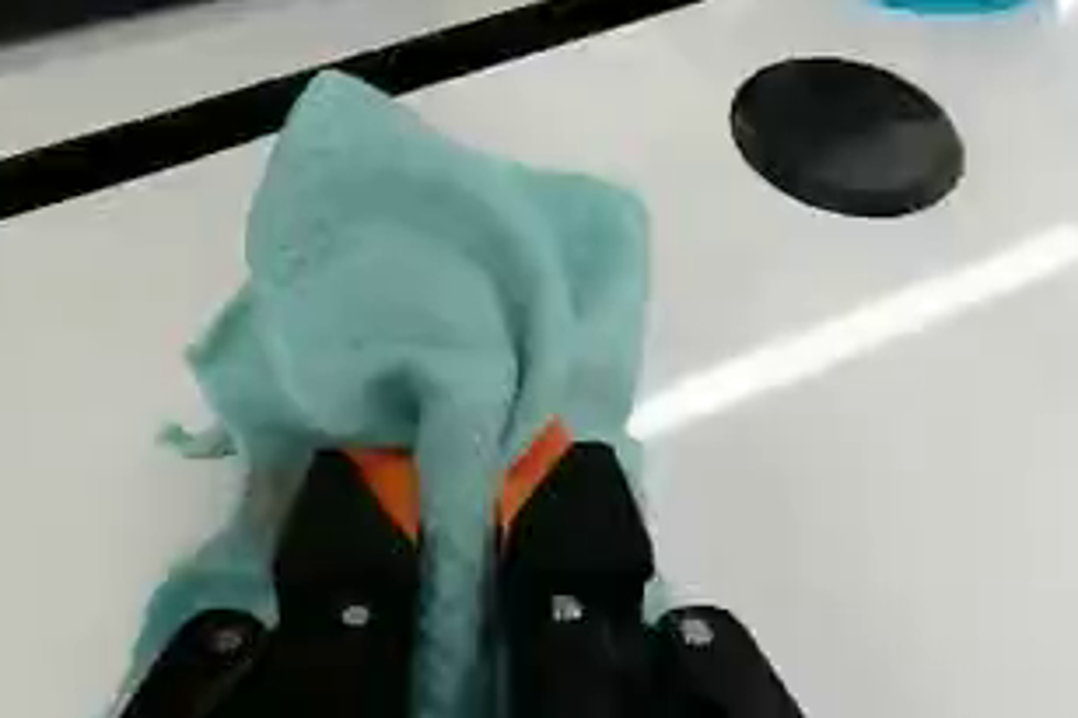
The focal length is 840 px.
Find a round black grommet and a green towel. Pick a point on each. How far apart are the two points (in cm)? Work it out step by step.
Round black grommet: at (834, 131), depth ≈ 33.3 cm
Green towel: at (439, 299), depth ≈ 15.0 cm
Offset across the image ≈ 16.8 cm
Depth offset = 33.3 - 15.0 = 18.3 cm
Distance = √(offset across the image² + depth offset²) = √(16.8² + 18.3²) = 24.8 cm
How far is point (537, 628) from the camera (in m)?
0.122
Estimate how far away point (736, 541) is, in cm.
24.3
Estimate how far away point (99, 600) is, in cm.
23.2
